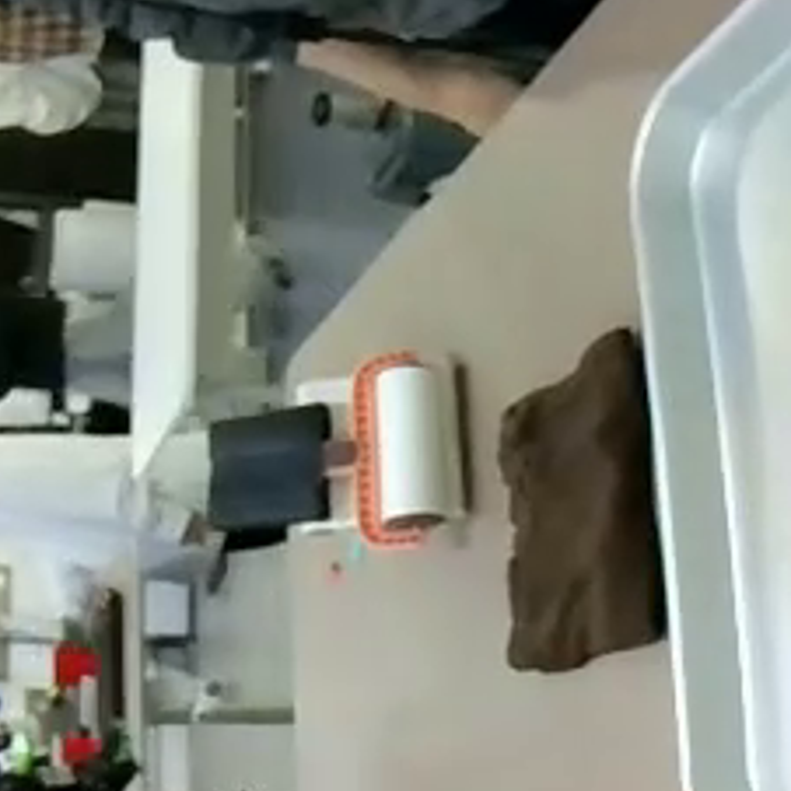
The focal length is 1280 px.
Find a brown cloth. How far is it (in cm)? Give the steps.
Location: (572, 435)
Opposite edges: (577, 374), (587, 661)
Apparent span = sqrt((587 - 577)**2 + (661 - 374)**2) = 287 px
Actual span ~ 15.3 cm
Distance from the camera = focal length * actual span / apparent span = 1280 * 15.3 / 287 = 68.2 cm
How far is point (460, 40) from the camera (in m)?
0.85
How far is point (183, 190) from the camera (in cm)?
219.8
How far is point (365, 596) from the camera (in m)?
1.03
